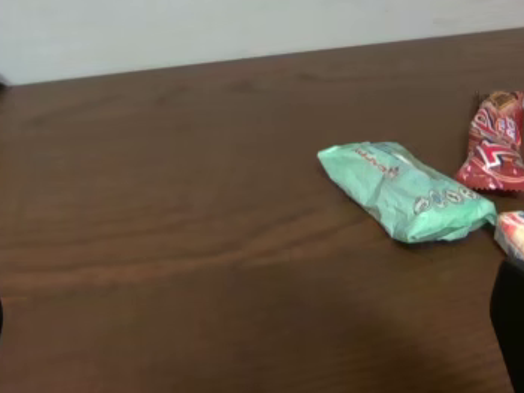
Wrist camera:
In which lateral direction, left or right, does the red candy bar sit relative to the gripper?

Right.

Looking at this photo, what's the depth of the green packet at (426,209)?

About 31.1 cm.

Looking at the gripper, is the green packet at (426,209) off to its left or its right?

Right.

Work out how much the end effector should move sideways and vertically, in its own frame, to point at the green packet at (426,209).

12.0 cm right and 10.3 cm down.

